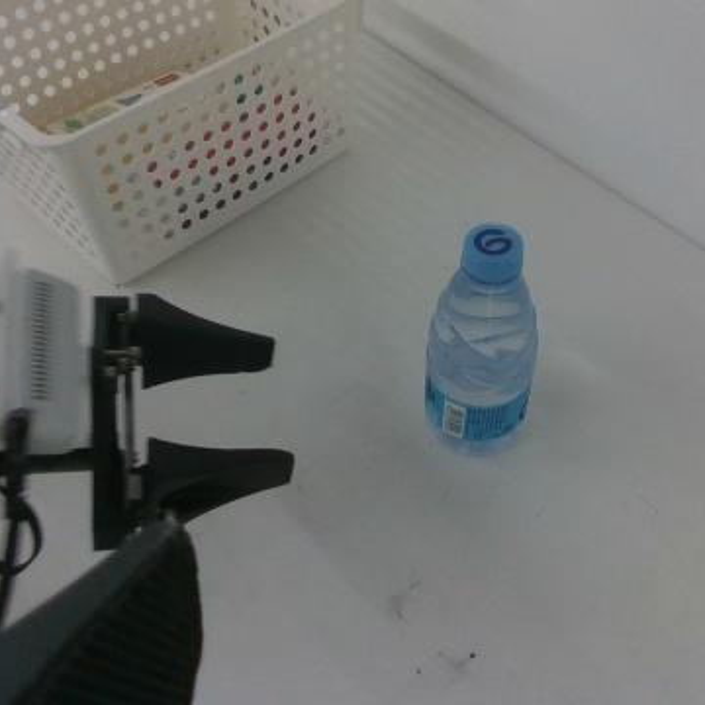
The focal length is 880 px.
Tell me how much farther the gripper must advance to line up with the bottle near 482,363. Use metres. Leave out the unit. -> 0.358
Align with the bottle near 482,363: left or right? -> right
